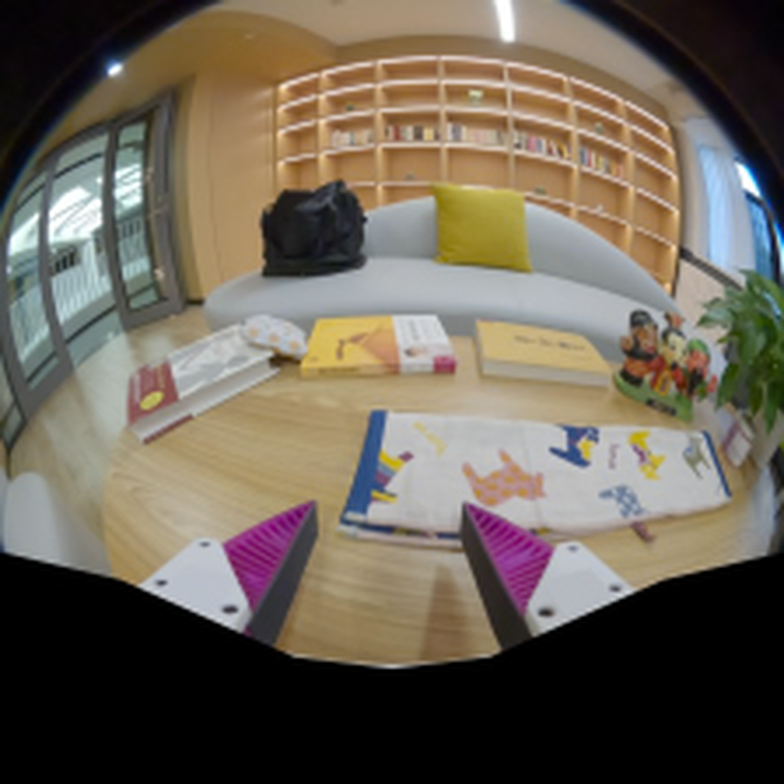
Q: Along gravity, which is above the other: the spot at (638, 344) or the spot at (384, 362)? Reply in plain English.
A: The spot at (638, 344) is higher.
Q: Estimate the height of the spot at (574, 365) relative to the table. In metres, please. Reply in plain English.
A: It's 0.024 m up.
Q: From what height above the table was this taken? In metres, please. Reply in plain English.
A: The camera is at 0.214 m.
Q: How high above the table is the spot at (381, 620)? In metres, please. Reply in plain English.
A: It's 0.000 m up.
